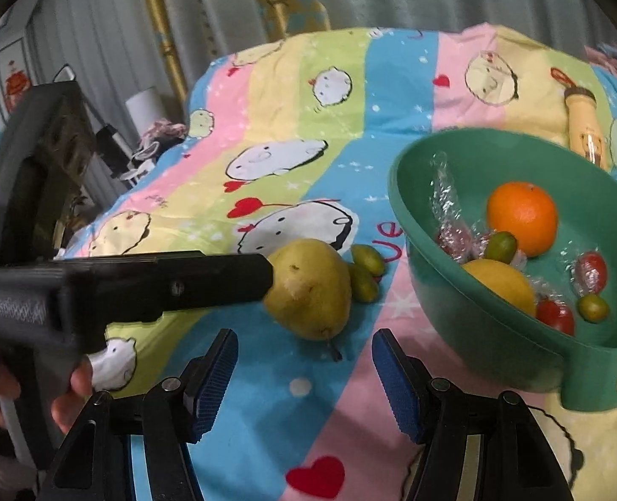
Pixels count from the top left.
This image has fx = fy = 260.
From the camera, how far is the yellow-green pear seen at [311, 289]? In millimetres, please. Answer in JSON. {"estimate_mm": 129}
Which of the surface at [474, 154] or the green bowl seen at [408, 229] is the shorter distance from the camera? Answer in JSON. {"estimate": "green bowl seen at [408, 229]"}
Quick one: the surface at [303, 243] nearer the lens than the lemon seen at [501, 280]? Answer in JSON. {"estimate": false}
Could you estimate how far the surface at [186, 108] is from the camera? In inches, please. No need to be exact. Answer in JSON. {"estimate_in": 22}
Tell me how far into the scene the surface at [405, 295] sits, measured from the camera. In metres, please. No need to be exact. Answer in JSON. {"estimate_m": 0.17}
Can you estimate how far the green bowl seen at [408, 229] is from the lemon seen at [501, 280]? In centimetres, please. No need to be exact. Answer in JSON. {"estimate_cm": 6}
